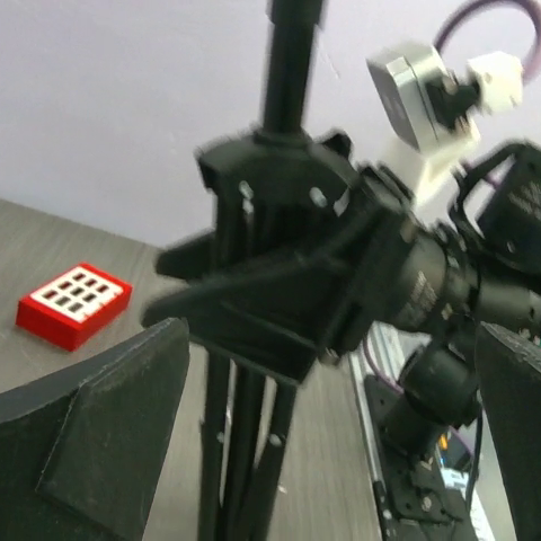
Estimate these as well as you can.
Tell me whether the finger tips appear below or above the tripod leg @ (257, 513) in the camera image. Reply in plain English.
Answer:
In the camera image, the finger tips are above the tripod leg @ (257, 513).
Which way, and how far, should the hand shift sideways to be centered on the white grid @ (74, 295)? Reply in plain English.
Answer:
Compared with the fingertips, the white grid @ (74, 295) sits off to the side by 270 millimeters left.
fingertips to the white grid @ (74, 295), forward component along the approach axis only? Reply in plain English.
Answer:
Depth-wise, along the approach, the white grid @ (74, 295) lies in front of the fingers by 222 millimeters.
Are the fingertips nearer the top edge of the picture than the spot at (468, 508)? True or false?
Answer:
True.
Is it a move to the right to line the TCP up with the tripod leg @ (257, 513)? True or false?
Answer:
False
